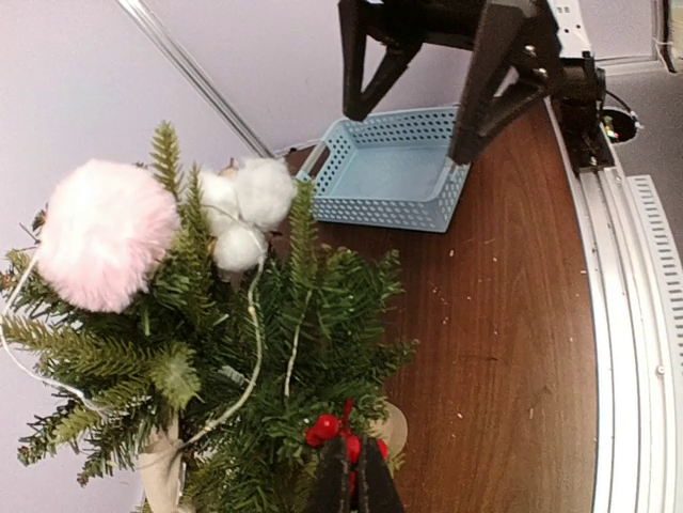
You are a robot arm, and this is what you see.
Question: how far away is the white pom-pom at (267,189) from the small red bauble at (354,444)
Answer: The estimated distance from the white pom-pom at (267,189) to the small red bauble at (354,444) is 14.3 centimetres.

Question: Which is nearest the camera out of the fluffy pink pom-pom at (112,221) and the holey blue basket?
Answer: Comparing the fluffy pink pom-pom at (112,221) and the holey blue basket, the smaller distance from the camera belongs to the fluffy pink pom-pom.

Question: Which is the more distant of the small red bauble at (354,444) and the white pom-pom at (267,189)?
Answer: Ranking the small red bauble at (354,444) and the white pom-pom at (267,189) by depth, the farther comes out as the white pom-pom.

